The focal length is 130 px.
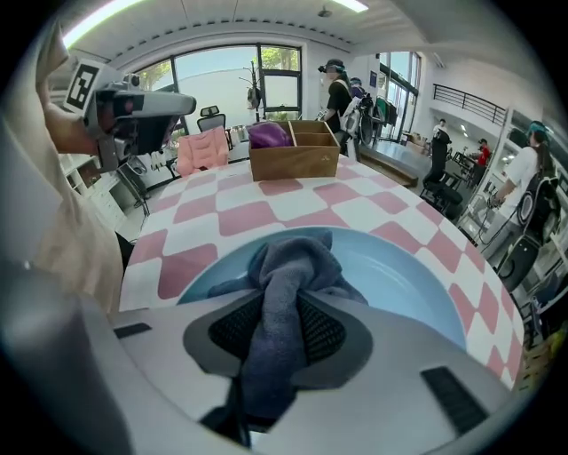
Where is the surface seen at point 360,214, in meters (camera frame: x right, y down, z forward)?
(0.128, -0.016, 0.200)

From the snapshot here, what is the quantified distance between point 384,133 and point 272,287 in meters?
6.108

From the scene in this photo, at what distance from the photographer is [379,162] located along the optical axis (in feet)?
7.451

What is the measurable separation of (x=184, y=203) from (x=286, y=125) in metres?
0.305

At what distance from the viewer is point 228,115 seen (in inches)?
89.15

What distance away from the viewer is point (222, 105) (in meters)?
2.077

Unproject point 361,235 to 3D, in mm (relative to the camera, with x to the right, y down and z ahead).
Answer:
(81, 12, 124)

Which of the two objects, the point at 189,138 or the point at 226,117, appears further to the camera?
the point at 226,117

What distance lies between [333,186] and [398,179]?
263.5cm

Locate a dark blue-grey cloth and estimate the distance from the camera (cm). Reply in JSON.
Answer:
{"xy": [289, 276], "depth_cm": 9.5}

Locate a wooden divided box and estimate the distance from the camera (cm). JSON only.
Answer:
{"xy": [295, 149], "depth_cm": 25.0}

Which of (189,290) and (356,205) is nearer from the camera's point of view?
(189,290)

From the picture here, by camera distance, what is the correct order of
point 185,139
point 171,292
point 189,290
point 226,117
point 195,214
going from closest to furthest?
point 189,290, point 171,292, point 195,214, point 185,139, point 226,117

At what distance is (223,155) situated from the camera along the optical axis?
1.360 meters

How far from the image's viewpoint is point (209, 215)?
8.33 inches

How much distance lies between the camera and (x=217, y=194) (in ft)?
0.858

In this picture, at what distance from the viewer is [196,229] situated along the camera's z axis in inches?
7.41

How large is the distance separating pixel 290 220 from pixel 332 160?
0.182 meters

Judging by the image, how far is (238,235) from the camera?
17.8 cm

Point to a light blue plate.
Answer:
(417, 285)
